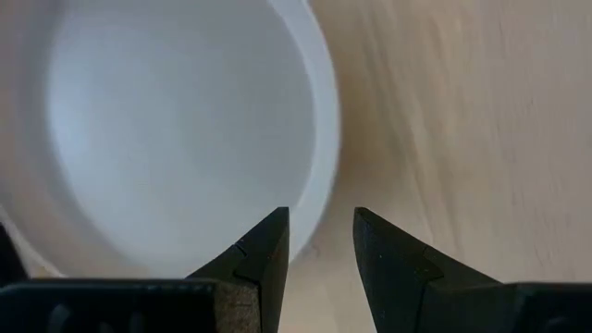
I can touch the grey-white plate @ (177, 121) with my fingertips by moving 7.1 centimetres to the left, 2.6 centimetres up and 5.3 centimetres forward.
